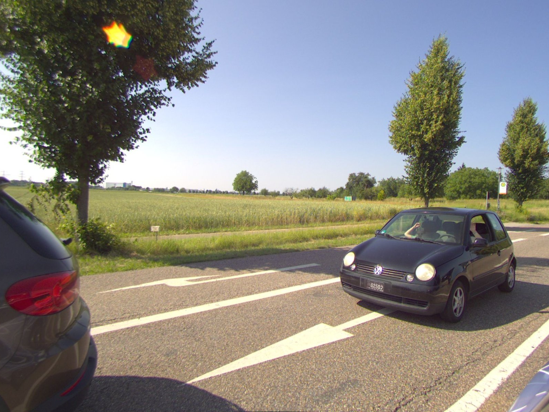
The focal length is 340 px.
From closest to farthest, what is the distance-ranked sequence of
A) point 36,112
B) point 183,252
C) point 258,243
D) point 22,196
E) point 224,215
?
point 22,196, point 36,112, point 183,252, point 258,243, point 224,215

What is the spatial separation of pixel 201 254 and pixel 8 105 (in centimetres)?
592

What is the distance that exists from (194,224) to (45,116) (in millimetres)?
9409

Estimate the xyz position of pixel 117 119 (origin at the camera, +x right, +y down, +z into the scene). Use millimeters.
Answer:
(-4152, -2186, 9001)

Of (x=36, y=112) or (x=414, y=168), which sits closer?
(x=36, y=112)

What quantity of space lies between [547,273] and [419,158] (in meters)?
13.9

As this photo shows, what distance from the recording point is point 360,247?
5.08 metres

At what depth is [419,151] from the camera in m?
20.0

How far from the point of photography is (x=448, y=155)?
2040cm

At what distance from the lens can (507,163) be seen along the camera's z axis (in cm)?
3260

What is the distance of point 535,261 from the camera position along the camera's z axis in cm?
884

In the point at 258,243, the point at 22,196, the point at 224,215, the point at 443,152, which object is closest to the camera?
the point at 22,196

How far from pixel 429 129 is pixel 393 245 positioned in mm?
17039

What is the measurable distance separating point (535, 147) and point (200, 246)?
112 feet

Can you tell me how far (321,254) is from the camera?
31.9ft

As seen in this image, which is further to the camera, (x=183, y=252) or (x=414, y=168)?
(x=414, y=168)

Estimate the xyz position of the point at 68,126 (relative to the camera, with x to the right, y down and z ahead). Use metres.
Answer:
(-4.73, -1.75, 7.85)

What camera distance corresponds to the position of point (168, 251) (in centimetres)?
1028

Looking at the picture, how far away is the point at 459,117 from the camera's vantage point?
63.4 ft

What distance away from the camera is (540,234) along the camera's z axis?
16.7m

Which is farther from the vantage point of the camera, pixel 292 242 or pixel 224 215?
pixel 224 215

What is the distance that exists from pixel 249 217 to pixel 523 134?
29.4 m

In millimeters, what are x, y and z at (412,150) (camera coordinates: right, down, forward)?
(8419, -3235, 20701)
